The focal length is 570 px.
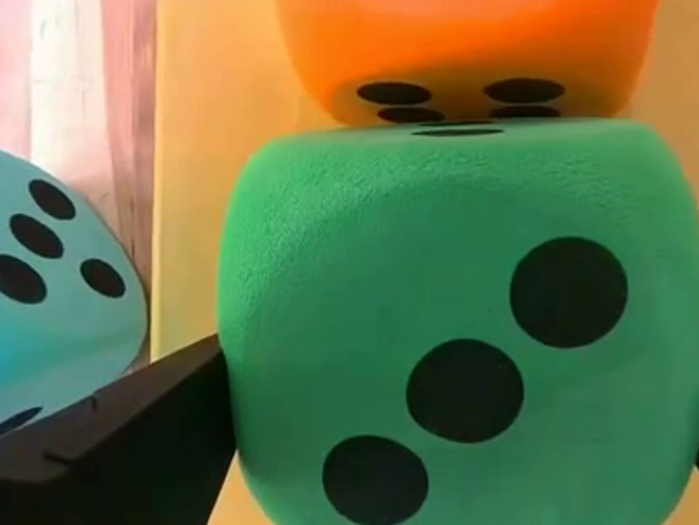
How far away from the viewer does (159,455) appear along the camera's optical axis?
0.252ft

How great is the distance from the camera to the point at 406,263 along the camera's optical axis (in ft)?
0.262

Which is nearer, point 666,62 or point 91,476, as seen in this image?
point 91,476

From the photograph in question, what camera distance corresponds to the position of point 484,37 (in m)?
0.100

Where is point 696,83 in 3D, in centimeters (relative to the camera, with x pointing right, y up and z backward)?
(10.7, 5.6, -16.3)

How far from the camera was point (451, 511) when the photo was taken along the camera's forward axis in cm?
8.7

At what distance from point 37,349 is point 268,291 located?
103 millimetres

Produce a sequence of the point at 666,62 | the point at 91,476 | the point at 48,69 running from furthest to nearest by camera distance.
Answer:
the point at 48,69 > the point at 666,62 > the point at 91,476

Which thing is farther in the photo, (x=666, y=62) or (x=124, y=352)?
(x=124, y=352)

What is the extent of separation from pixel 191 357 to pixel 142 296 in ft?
0.406

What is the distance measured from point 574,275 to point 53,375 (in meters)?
0.147

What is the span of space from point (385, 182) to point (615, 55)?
0.190 feet

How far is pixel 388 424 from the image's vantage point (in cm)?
8.5

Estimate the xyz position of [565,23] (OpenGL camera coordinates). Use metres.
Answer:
(0.039, 0.043, -0.097)

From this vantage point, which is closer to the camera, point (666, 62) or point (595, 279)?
point (595, 279)

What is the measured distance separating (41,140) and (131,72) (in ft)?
0.148

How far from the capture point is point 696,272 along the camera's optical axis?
0.250 feet

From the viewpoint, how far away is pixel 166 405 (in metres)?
0.078

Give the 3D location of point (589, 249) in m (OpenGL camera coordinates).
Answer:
(0.033, 0.002, -0.075)

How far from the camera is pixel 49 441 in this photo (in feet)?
0.219

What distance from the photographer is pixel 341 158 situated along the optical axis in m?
0.082

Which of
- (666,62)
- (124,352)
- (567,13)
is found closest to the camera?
(567,13)

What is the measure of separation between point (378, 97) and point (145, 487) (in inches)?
3.26
